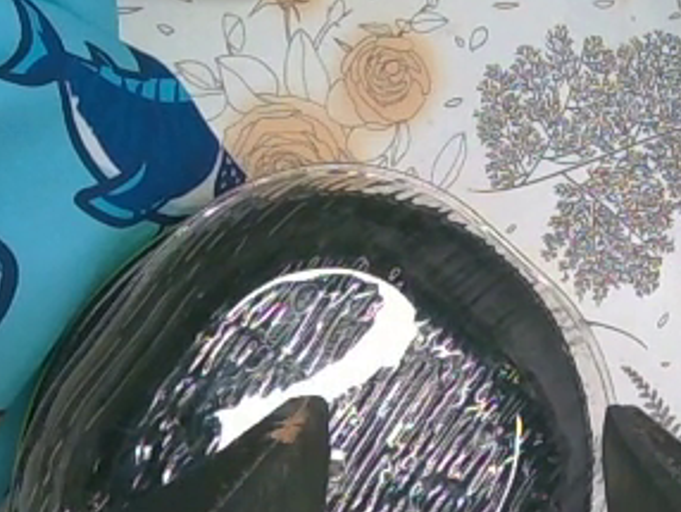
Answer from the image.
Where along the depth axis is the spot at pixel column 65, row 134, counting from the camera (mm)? 203 mm
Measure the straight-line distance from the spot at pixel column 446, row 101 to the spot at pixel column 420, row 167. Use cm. 2.2 cm
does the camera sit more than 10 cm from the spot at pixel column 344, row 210 yes
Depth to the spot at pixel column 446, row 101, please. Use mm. 281 mm
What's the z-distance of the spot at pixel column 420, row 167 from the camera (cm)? 27.7 cm
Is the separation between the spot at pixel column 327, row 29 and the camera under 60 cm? yes
